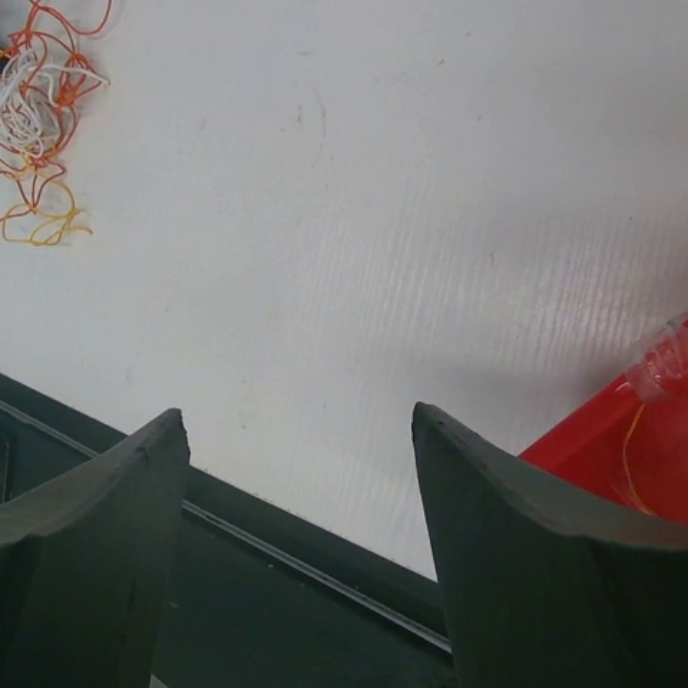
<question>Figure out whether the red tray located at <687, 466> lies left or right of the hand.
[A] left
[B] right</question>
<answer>[B] right</answer>
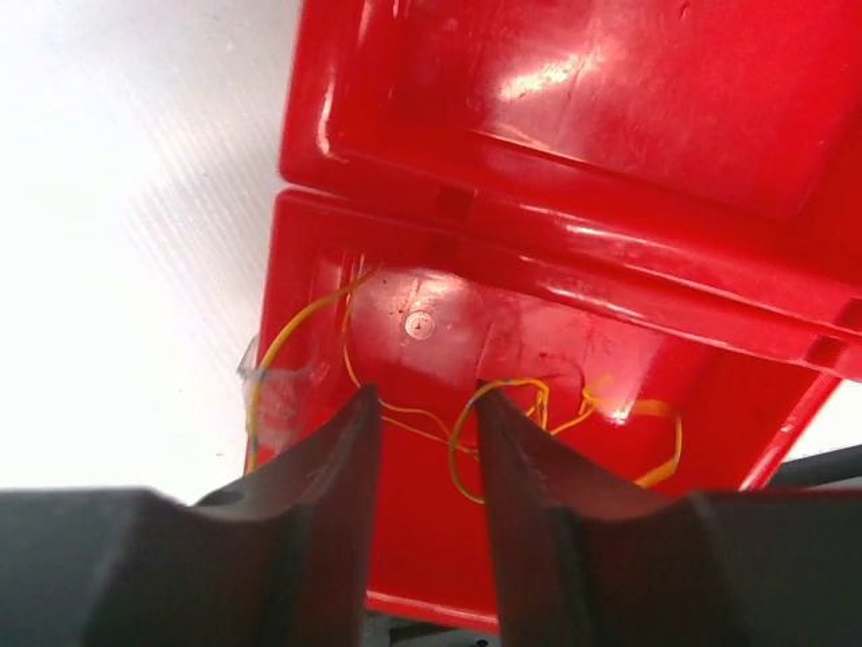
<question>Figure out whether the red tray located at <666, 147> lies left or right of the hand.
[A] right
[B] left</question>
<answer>[A] right</answer>
